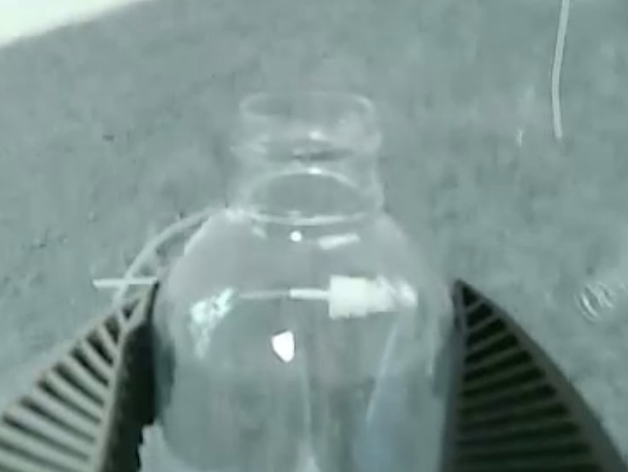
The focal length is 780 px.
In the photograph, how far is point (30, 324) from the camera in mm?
330

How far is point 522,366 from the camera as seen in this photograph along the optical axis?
10.1 centimetres

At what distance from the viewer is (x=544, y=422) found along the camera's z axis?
91 mm

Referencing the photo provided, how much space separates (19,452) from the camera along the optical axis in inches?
3.44

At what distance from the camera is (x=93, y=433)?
0.298 ft

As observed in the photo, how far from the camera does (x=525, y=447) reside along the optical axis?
88mm
